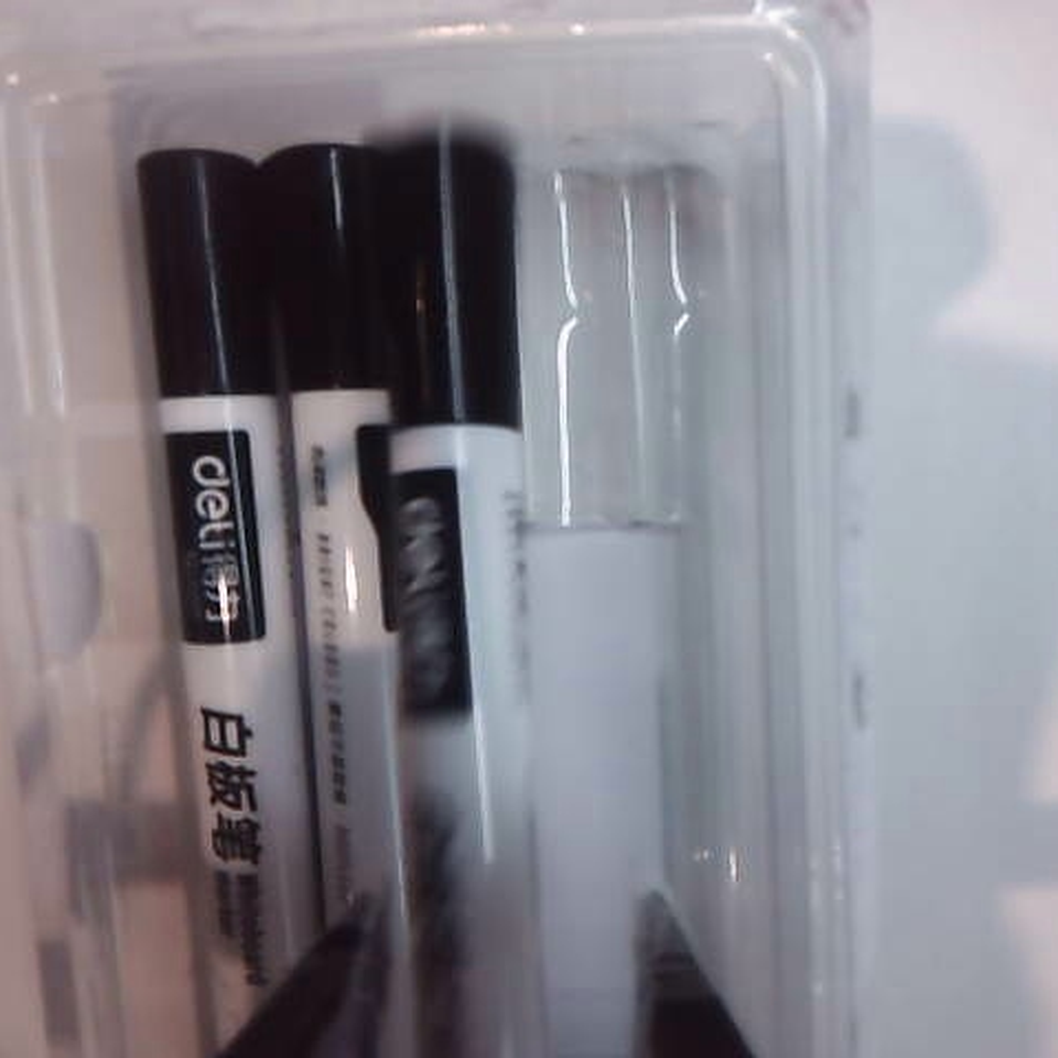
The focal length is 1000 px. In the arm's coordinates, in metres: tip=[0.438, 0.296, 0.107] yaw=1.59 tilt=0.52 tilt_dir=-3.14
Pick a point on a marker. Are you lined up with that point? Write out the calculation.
Marker: at (199, 192)
Going straight down, the gripper lands at: (534, 816)
Offset right in the picture ≈ -0.043 m
Offset up in the picture ≈ 0.077 m
Picture right, in the arm's axes = (cos(yaw), sin(yaw)) = (cos(1.59), sin(1.59)) = (-0.019, 1.000)
Picture up, in the arm's axes = (-sin(yaw), cos(yaw)) = (-1.000, -0.019)
Move = offset right × picture right + offset up × picture up = -0.043 × (-0.019, 1.000) + 0.077 × (-1.000, -0.019) = (-0.076, -0.044) m
Target = tip + move = (0.438, 0.296) + (-0.076, -0.044) = (0.362, 0.252) m
Length of the move = √((-0.076)² + (-0.044)²) = 0.088 m
Lined up (within 0.02 m)? 0.088 ≥ 0.02, so no
